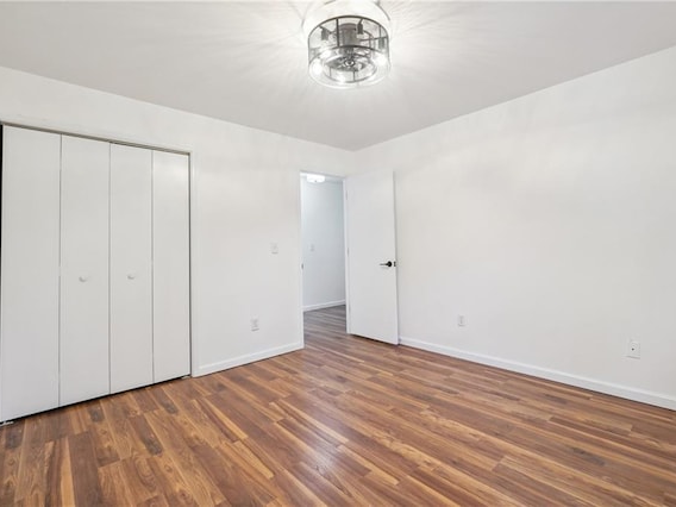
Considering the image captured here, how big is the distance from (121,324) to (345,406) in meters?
1.92

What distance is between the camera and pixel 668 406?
7.18 ft

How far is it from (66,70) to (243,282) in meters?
2.09

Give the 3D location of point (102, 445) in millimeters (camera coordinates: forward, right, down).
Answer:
(2004, -1397, 1145)

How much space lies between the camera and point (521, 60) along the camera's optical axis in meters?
2.27

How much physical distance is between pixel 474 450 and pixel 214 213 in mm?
2790

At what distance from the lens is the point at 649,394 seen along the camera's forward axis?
7.41 ft

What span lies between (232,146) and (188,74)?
0.96 meters

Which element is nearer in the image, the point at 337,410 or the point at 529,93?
the point at 337,410

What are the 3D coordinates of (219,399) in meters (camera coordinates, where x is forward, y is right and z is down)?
(2.59, -0.92, 1.13)

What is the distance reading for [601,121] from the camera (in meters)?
2.45

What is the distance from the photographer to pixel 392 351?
3637mm

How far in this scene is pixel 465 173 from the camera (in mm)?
3255

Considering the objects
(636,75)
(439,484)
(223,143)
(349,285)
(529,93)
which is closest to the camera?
(439,484)

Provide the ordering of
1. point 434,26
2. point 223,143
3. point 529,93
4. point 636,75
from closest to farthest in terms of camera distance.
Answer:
1. point 434,26
2. point 636,75
3. point 529,93
4. point 223,143

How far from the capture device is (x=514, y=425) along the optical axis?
207 cm

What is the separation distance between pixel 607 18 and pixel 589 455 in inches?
96.1

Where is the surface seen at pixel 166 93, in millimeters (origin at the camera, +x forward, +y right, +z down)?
(2686, -1375, -1282)

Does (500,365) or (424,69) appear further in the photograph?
(500,365)

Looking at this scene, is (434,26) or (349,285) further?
(349,285)

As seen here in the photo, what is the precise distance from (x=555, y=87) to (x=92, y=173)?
147 inches

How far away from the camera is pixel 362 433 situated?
2036mm

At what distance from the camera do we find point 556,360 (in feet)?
8.83
